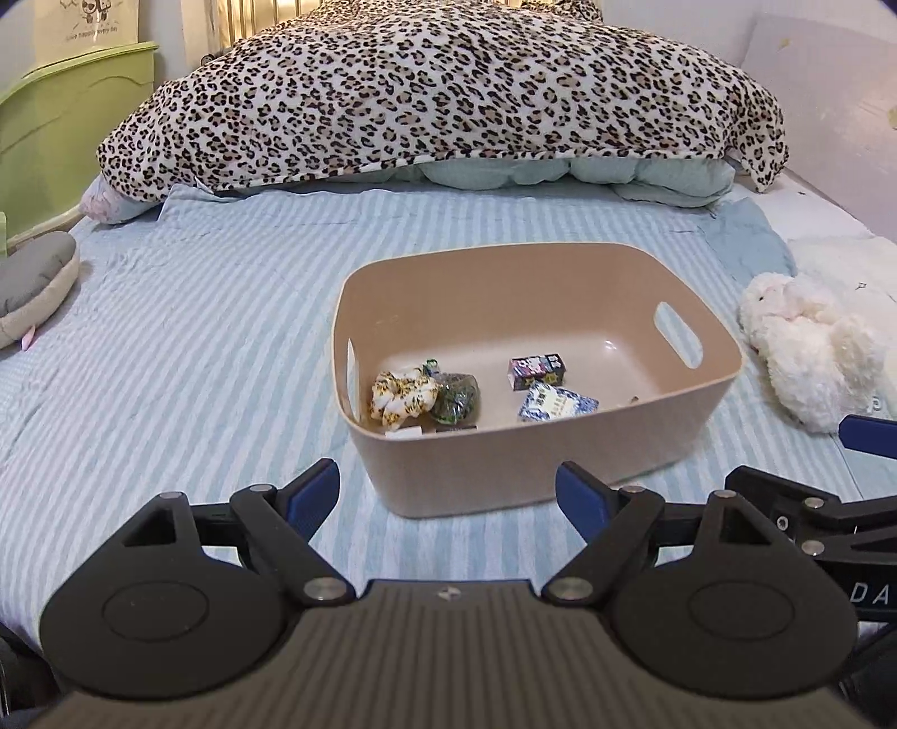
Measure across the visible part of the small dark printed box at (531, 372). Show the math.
Real span ≈ 5.4 cm
Edges: (509, 375), (565, 368)
Apparent span = √((565 − 509)² + (375 − 368)²) = 56 px
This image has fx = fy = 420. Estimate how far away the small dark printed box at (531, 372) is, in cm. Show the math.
Depth = focal length × real span / apparent span = 420 × 5.4 / 56 = 40.5 cm
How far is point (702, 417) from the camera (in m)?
0.272
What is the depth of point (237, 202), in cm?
72.1
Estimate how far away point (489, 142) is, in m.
0.672
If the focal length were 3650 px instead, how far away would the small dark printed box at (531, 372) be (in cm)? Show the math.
Depth = focal length × real span / apparent span = 3650 × 5.4 / 56 = 352.0 cm
